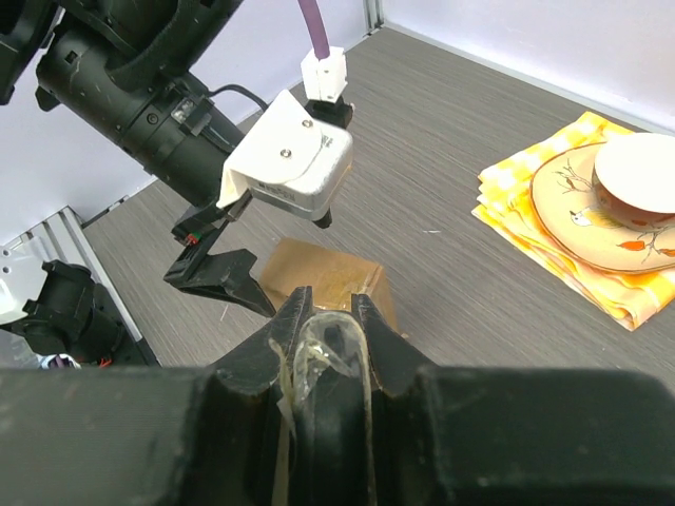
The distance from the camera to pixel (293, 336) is 9.8 centimetres.
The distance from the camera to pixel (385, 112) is 70.2 centimetres.
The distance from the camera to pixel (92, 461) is 2.9 centimetres.
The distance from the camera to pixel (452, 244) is 53.3 centimetres.
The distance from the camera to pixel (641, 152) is 46.3 centimetres.
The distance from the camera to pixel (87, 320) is 47.3 centimetres.
